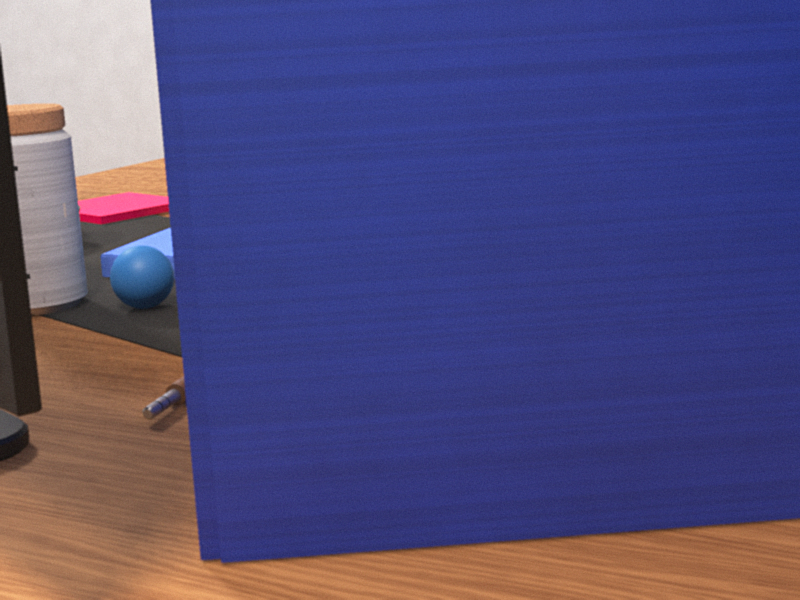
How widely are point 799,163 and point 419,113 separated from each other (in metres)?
0.130

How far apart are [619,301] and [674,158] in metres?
0.052

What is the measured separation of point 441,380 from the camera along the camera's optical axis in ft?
1.561

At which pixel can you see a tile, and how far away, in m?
(121, 207), 1.244 m

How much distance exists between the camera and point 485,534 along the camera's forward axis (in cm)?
49.0

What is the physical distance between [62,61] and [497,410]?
449.9 cm

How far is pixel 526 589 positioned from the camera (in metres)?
0.454

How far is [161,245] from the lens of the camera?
100.2cm

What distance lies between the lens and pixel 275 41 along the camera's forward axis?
44.7 centimetres

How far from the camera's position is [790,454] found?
1.612ft

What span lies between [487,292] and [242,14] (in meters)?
0.122

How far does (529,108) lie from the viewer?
0.457m

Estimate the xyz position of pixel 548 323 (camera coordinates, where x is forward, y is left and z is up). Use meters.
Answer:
(0.474, -0.051, -0.008)

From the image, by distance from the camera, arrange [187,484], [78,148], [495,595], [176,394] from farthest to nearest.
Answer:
[78,148] > [176,394] > [187,484] > [495,595]

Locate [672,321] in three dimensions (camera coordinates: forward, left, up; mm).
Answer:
(477, -94, -7)

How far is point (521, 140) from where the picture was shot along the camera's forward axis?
1.507ft

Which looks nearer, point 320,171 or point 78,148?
point 320,171

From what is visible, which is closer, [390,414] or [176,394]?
[390,414]
